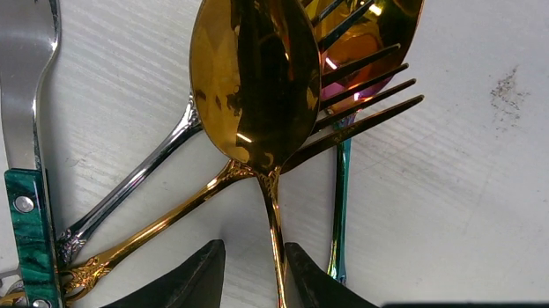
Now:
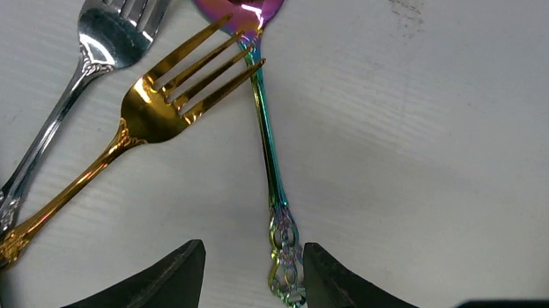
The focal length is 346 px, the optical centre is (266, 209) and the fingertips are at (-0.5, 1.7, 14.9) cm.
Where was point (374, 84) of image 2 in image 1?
[456, 171]
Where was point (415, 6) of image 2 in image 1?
[515, 102]
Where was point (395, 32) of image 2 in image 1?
[489, 124]
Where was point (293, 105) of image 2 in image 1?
[372, 183]
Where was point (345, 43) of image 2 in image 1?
[438, 129]
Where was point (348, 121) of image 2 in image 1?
[422, 204]
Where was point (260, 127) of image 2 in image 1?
[336, 201]
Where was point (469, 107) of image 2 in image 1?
[544, 203]
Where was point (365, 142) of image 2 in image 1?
[434, 225]
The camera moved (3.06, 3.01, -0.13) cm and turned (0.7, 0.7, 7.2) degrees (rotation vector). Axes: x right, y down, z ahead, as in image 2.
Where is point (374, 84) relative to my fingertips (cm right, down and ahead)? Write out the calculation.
In image 1: (456, 171)
Lens distortion: small
Corrected for the turn = (456, 171) rotated by (-0.7, -0.7, -7.2) degrees = (444, 152)
Shift in x = 444 - 374 = 70 px
Pixels from centre = 444 - 266 = 178 px
Depth = (focal length × move right - pixels from centre × move ahead) / shift = (346 × 3.06 - 178 × (-0.13)) / 70 = (1058.76 - (-23.14)) / 70 = 1081.9 / 70 = 15.5 cm
Right of the camera = (x - centre x) × depth / focal length = (374 - 266) × 15.5 / 346 = 4.8 cm
Down from the camera = (y - centre y) × depth / focal length = (84 - 209) × 15.5 / 346 = -5.6 cm
Offset = (right, down, depth) - fingertips = (4.8, -5.6, 15.5) - (-0.5, 1.7, 14.9) = (5.3, -7.3, 0.6) cm
Between the fingers? no
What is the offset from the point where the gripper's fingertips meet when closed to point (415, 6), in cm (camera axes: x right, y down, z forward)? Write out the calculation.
In image 1: (515, 102)
Lens distortion: small
Corrected for the turn = (515, 102) rotated by (-0.7, -0.7, -7.2) degrees = (493, 78)
Shift in x = 493 - 415 = 78 px
Pixels from centre = 493 - 266 = 227 px
Depth = (focal length × move right - pixels from centre × move ahead) / shift = (346 × 3.06 - 227 × (-0.13)) / 78 = (1058.76 - (-29.51)) / 78 = 1088.27 / 78 = 14.0 cm
Right of the camera ≈ 6.1 cm
Down from the camera ≈ -8.4 cm
Offset = (right, down, depth) - fingertips = (6.1, -8.4, 14.0) - (-0.5, 1.7, 14.9) = (6.6, -10.1, -0.9) cm
Between the fingers? no
